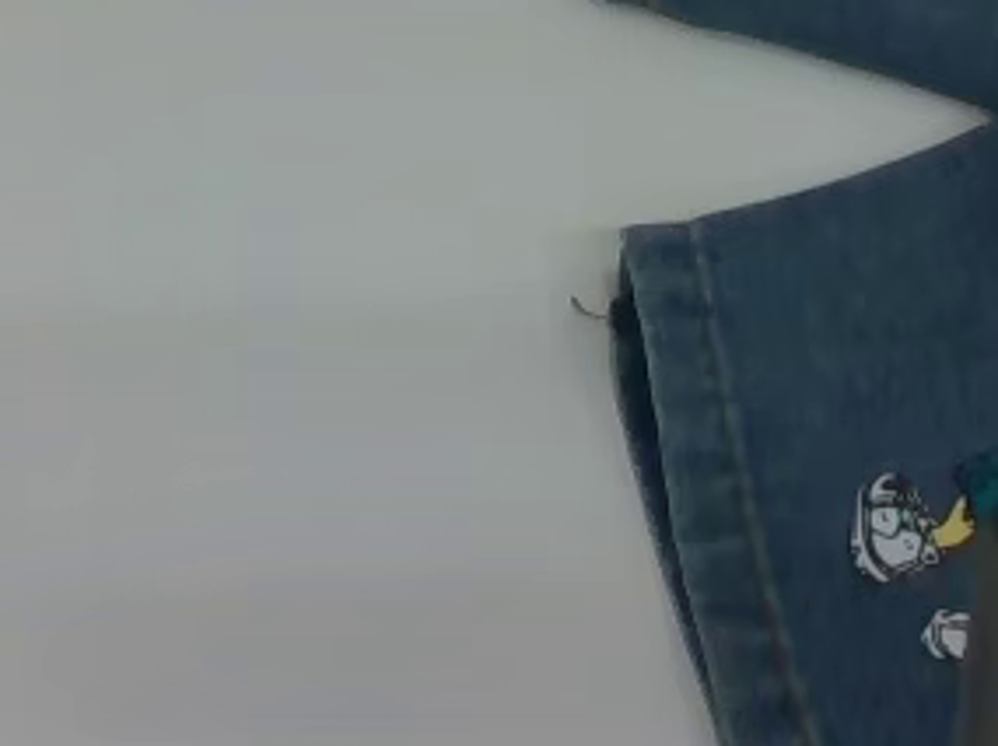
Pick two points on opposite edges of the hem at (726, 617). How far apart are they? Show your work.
True size ≈ 2.1 cm
Opposite edges: (685, 629), (780, 604)
Size in pixels = √((780 − 685)² + (629 − 604)²) = 98 px
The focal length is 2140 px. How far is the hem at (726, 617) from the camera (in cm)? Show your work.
Distance from the camera = focal length × true size / size in pixels = 2140 × 2.1 / 98 = 45.9 cm
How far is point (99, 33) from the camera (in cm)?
55.1
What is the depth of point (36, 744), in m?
0.440
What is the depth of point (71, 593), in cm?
46.0
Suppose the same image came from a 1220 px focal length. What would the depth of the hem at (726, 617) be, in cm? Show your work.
Distance from the camera = focal length × true size / size in pixels = 1220 × 2.1 / 98 = 26.1 cm
